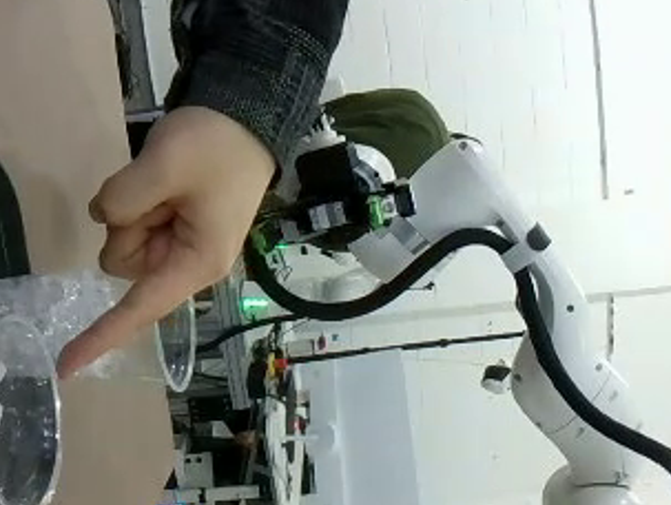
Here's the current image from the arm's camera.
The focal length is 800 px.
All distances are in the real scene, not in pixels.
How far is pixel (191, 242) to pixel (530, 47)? 11.6 ft
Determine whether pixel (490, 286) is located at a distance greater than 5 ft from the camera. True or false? true
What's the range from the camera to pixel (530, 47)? 11.9 ft
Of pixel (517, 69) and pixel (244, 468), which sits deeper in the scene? pixel (517, 69)
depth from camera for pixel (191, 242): 1.2 ft
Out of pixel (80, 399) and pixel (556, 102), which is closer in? pixel (80, 399)
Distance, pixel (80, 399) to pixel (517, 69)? 10.8 ft
